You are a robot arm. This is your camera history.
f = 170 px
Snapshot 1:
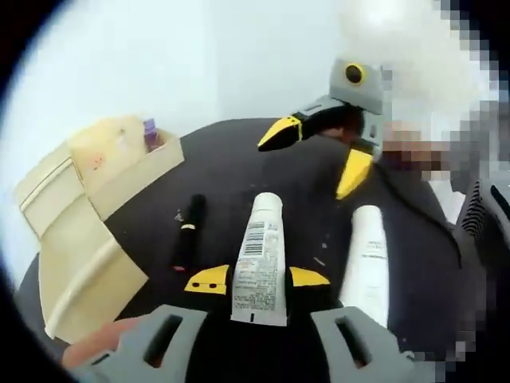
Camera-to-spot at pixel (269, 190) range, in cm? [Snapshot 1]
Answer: 21.2
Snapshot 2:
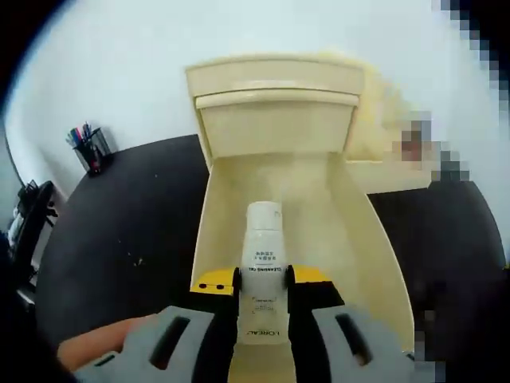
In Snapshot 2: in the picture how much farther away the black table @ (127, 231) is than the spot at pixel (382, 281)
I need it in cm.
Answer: 8.4
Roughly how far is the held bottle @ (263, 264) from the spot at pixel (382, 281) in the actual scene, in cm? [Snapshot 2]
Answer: 8.8
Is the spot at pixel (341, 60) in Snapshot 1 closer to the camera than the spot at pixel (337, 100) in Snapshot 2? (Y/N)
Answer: N.
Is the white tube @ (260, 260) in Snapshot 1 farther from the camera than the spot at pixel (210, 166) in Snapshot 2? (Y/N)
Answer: N.
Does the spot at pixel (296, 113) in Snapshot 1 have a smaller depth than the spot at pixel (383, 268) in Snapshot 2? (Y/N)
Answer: N.
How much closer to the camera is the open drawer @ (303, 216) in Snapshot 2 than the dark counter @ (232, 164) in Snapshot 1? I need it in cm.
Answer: 12.1
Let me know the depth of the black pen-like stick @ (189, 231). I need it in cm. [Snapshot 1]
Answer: 15.1
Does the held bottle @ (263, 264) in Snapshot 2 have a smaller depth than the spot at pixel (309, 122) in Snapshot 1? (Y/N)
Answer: Y.
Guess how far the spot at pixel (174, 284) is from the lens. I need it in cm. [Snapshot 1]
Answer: 11.5
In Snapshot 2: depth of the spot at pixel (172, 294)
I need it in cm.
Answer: 11.7
